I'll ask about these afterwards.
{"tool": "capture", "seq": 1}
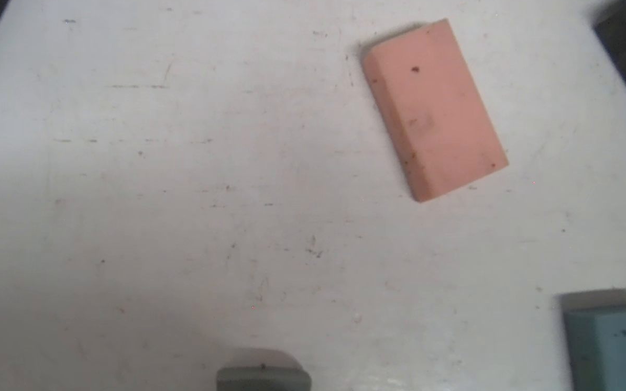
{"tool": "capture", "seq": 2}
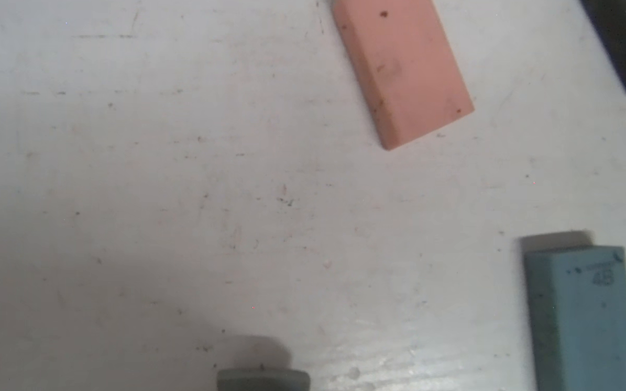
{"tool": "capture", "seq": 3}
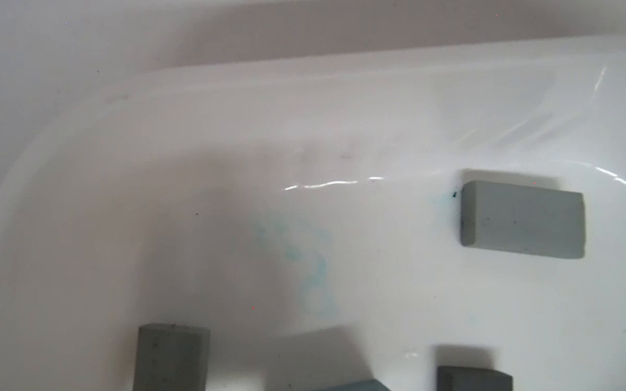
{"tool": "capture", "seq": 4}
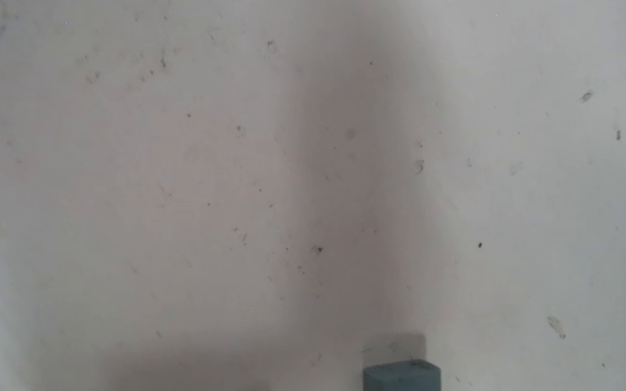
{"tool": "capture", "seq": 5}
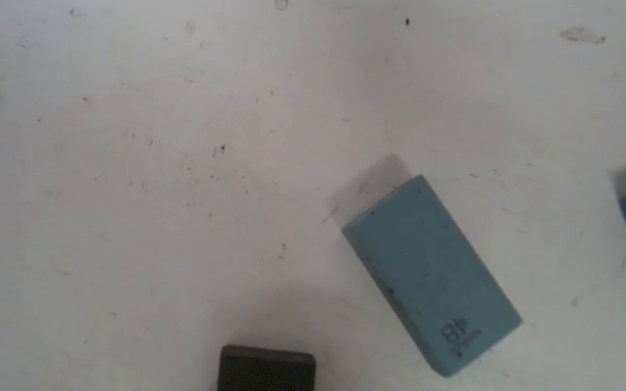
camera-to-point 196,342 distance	9.3 centimetres.
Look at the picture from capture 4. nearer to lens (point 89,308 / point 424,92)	Point 89,308.
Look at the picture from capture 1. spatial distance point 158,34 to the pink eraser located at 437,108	8.3 centimetres.
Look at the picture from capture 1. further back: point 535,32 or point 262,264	Point 535,32.
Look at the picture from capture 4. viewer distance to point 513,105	15.5 centimetres.
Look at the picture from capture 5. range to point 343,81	10.9 centimetres.
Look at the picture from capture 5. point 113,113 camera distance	9.7 centimetres.
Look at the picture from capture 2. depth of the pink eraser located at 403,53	10.7 centimetres.
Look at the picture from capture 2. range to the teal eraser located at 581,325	11.3 centimetres.
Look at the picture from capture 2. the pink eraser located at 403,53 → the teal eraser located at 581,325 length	8.9 centimetres.
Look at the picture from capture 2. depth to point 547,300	11.4 centimetres.
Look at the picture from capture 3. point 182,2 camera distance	15.2 centimetres.
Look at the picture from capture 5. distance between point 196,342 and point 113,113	6.7 centimetres.
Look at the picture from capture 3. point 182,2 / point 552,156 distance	16.5 centimetres.
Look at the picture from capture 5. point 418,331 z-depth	9.4 centimetres.
